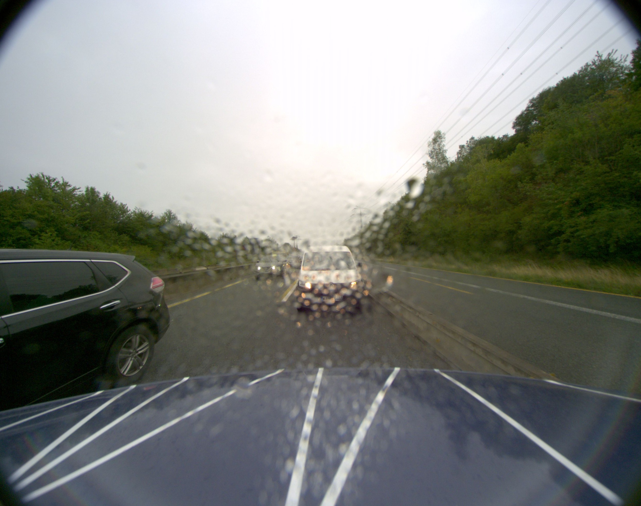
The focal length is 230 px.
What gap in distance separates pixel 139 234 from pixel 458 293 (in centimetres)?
5242

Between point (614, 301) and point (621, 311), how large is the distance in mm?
1420

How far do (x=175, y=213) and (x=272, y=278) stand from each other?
47259 millimetres

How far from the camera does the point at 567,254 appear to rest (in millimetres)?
12014

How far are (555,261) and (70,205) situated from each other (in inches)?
2016

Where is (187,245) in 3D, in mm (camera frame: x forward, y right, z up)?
(52748, -31368, 2210)

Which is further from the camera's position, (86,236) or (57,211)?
(86,236)

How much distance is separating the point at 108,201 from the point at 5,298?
4993 centimetres

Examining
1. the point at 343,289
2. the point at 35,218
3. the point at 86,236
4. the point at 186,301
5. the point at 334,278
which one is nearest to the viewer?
the point at 343,289

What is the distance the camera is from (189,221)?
189 ft

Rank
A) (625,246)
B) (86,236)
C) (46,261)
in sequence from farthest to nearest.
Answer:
(86,236)
(46,261)
(625,246)

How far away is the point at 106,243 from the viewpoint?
114 feet

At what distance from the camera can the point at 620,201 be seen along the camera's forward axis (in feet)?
38.4

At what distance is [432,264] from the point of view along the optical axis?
1981cm

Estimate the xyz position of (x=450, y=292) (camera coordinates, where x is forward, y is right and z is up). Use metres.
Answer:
(8.56, 4.92, -1.42)

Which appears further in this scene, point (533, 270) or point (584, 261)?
point (533, 270)

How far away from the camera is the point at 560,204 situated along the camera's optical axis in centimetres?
1200

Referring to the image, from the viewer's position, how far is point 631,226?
28.8 feet

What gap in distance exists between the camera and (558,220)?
12000 mm

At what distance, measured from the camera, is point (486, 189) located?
2052 cm

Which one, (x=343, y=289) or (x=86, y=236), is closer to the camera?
(x=343, y=289)

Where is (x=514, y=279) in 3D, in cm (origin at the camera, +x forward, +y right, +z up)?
(1099, 941, -114)

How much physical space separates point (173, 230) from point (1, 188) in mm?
22265
